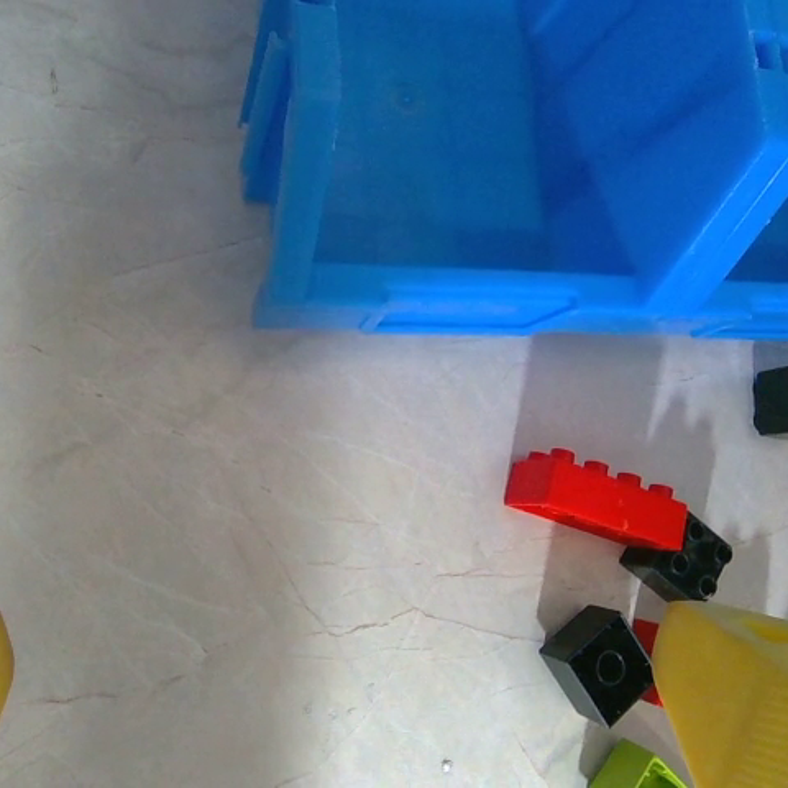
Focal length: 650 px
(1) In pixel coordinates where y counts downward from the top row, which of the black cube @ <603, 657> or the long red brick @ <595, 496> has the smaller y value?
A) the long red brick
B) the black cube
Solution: A)
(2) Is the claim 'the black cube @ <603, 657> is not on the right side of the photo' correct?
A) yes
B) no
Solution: B)
